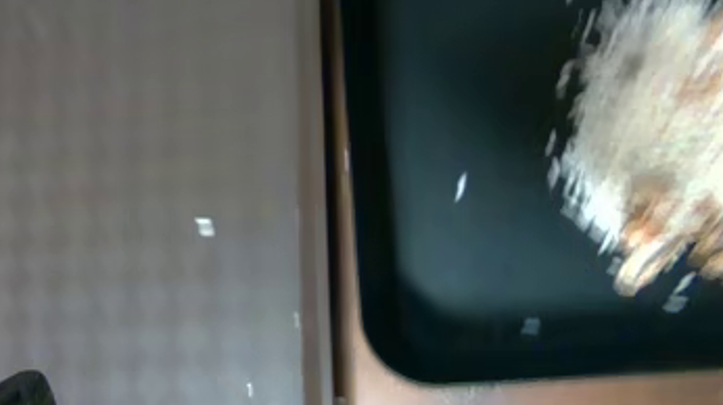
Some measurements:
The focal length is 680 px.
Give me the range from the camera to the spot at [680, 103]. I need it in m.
Roughly 0.257 m
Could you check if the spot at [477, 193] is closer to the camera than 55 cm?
Yes
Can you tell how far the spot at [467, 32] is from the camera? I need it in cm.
Roughly 27.7 cm
